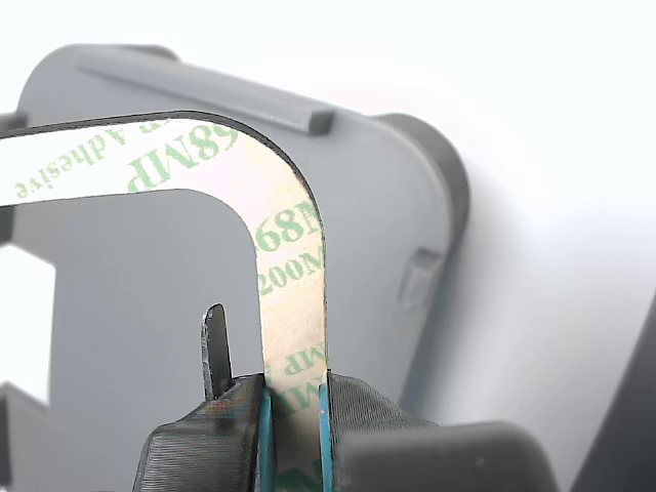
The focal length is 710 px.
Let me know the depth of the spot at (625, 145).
23.5cm

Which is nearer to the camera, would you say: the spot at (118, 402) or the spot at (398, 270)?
the spot at (398, 270)

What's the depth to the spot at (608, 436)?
26.3cm

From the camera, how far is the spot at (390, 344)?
22.2cm

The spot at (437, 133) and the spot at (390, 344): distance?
8.0cm

